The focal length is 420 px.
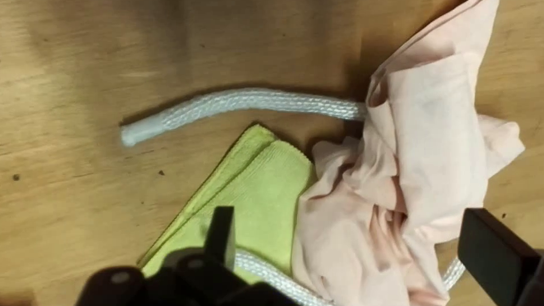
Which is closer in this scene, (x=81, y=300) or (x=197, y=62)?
(x=81, y=300)

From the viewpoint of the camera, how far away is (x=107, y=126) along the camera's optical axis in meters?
0.28

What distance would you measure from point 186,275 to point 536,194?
1.386 feet

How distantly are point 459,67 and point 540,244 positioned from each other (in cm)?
29.1

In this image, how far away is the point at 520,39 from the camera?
0.33 m

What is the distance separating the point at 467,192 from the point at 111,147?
0.25 m

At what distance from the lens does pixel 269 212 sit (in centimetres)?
31.3

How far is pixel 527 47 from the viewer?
33.9cm

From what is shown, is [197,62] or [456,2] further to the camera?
[456,2]

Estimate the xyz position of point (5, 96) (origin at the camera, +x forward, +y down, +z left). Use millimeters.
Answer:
(253, -34, 160)

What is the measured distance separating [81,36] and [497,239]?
238 millimetres

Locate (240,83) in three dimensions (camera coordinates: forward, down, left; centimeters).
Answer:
(28.9, -4.7, 2.1)

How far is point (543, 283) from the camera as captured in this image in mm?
100

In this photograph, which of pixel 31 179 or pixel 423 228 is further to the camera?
pixel 423 228

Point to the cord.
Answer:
(268, 99)

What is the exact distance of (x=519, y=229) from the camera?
0.44m

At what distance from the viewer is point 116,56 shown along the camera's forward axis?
0.26 meters

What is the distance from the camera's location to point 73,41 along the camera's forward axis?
250 mm
